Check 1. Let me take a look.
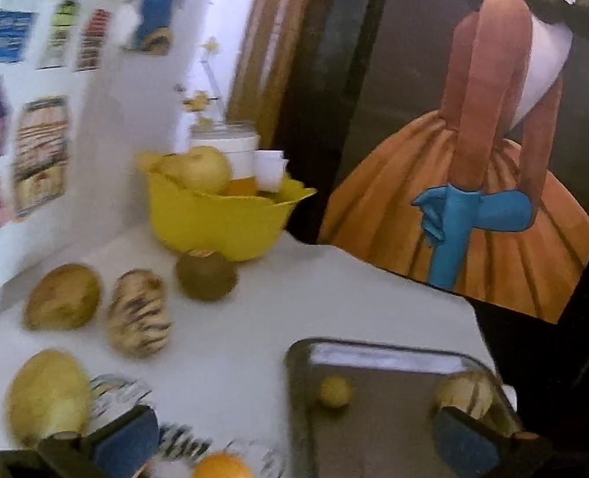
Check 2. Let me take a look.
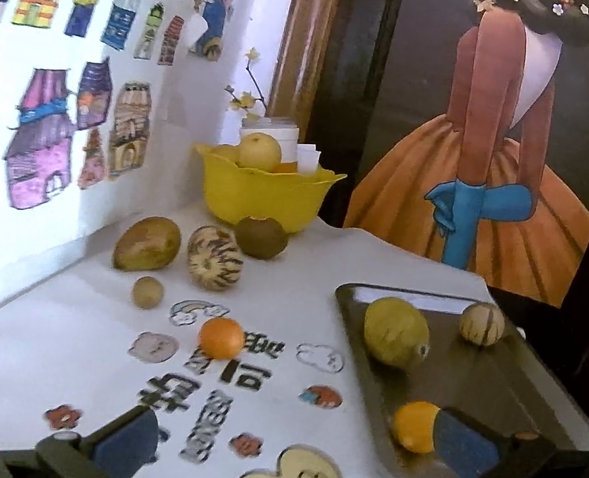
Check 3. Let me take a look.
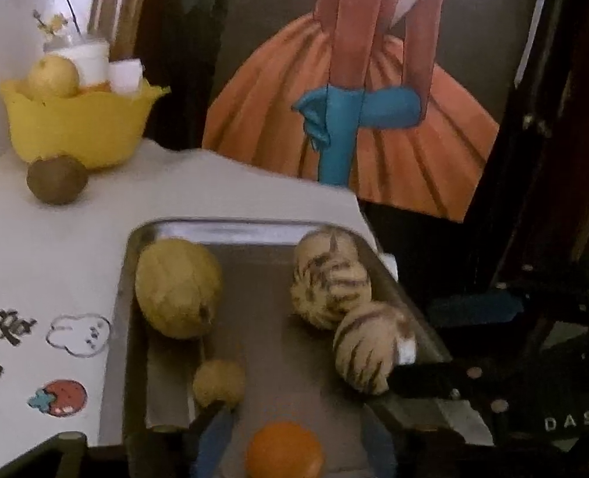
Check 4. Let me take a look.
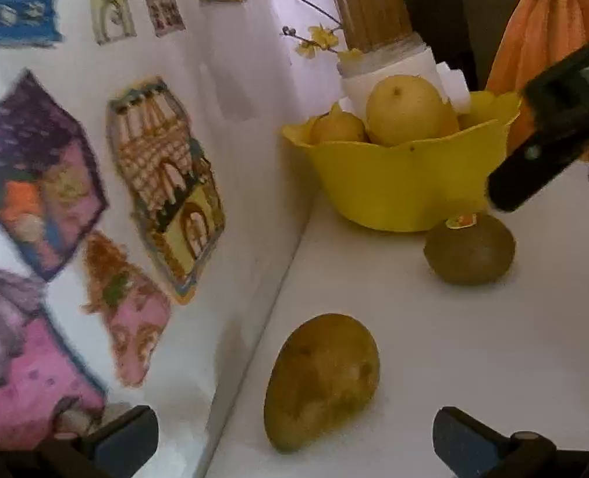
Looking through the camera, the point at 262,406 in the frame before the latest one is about 21.2 cm away.
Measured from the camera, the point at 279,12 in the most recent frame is 40.0 cm away.
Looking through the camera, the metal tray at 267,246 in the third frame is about 37.5 cm away.
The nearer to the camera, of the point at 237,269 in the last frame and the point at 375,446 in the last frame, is the point at 375,446 in the last frame.
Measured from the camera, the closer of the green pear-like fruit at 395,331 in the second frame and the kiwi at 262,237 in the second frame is the green pear-like fruit.
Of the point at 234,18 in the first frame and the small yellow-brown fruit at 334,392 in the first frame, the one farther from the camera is the point at 234,18 in the first frame.
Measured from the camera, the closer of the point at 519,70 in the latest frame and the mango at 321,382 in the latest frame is the mango at 321,382 in the latest frame.
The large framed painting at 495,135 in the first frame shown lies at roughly 75.5 cm from the camera.
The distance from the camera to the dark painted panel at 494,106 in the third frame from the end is 83.5 cm.
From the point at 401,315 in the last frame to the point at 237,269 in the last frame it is 11.0 cm.
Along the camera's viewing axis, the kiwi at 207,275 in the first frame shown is 40.8 cm out.
